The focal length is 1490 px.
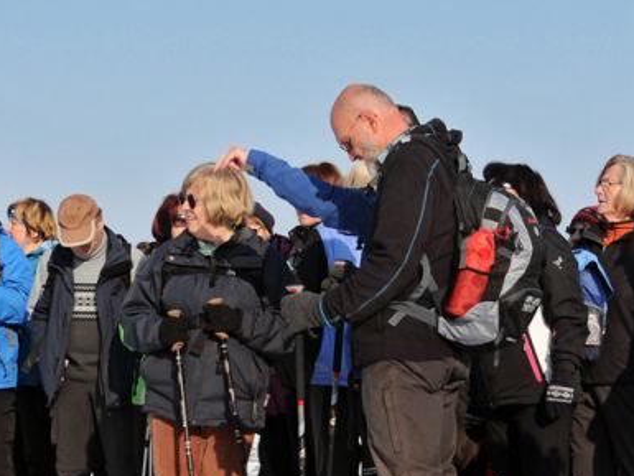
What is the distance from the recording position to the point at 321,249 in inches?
299

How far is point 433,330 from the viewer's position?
5.82 m

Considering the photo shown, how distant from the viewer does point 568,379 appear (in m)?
7.25

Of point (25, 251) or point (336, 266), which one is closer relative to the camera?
point (336, 266)

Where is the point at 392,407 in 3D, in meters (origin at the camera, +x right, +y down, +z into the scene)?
(0.29, 0.66, 5.78)

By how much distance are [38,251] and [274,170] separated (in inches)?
130

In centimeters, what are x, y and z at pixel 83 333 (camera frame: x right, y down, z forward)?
(-139, 57, 880)

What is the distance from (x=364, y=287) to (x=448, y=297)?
347mm

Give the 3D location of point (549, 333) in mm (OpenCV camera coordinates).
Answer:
(1117, 463, 7245)

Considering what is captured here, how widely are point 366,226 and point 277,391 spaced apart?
211 centimetres

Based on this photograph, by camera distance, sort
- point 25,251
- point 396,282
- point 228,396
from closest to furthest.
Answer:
point 396,282 → point 228,396 → point 25,251

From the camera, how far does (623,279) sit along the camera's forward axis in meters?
7.49

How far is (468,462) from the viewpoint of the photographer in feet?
25.0

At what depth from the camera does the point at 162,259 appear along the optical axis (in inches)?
274

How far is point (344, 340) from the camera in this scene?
7.35 meters

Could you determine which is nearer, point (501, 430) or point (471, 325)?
point (471, 325)

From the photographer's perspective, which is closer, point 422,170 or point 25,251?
point 422,170

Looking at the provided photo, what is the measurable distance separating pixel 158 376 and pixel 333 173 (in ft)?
6.88

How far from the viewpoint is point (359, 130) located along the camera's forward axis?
611 centimetres

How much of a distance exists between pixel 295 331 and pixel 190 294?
58 cm

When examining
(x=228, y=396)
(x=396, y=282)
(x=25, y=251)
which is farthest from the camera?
(x=25, y=251)

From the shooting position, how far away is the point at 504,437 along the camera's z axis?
24.6 feet

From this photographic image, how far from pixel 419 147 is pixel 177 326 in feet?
5.10
